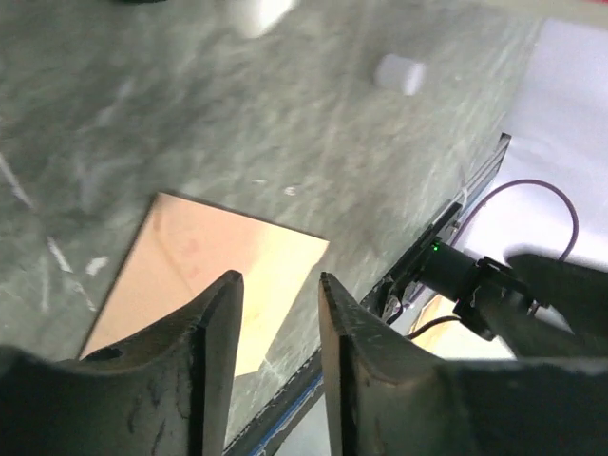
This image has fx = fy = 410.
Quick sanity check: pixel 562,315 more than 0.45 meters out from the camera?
No.
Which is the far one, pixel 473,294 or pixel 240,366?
Pixel 473,294.
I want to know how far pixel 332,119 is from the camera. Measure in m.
About 0.233 meters.
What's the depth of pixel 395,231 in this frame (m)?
About 0.431 meters.
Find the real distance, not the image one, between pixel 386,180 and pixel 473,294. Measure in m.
About 0.242 meters.
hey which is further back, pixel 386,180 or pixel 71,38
Pixel 386,180.
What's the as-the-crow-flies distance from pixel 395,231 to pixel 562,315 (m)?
About 0.236 meters.
